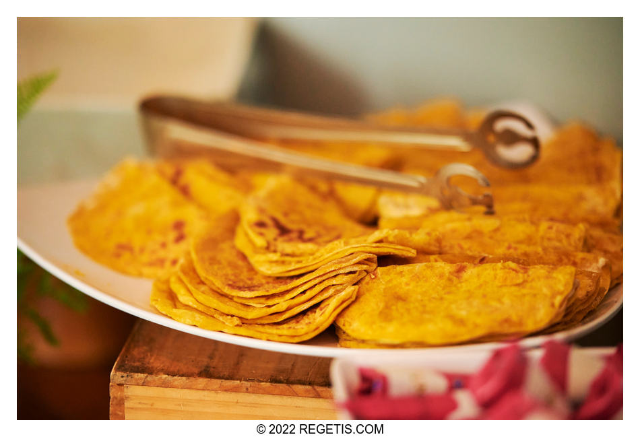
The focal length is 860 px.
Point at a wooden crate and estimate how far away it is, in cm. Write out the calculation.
Location: (215, 380)
Opposite edges: (112, 370), (330, 390)
Size in pixels = √((330 - 112)² + (390 - 370)²) = 219 px
Actual size ≈ 12.7 cm
Distance from the camera = focal length · actual size / size in pixels = 860 · 12.7 / 219 = 49.9 cm
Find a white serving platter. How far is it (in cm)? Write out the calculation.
Location: (135, 289)
Opposite edges: (17, 241), (591, 330)
Size in pixels = √((591 - 17)² + (330 - 241)²) = 581 px
Actual size ≈ 37.1 cm
Distance from the camera = focal length · actual size / size in pixels = 860 · 37.1 / 581 = 54.9 cm
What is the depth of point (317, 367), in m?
0.50
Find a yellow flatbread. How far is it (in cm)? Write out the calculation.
Location: (457, 303)
Opposite edges: (339, 315), (574, 289)
Size in pixels = √((574 - 339)² + (315 - 289)²) = 236 px
Actual size ≈ 12.4 cm
Distance from the camera = focal length · actual size / size in pixels = 860 · 12.4 / 236 = 45.2 cm
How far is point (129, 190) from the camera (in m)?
0.64
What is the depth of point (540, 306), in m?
0.44
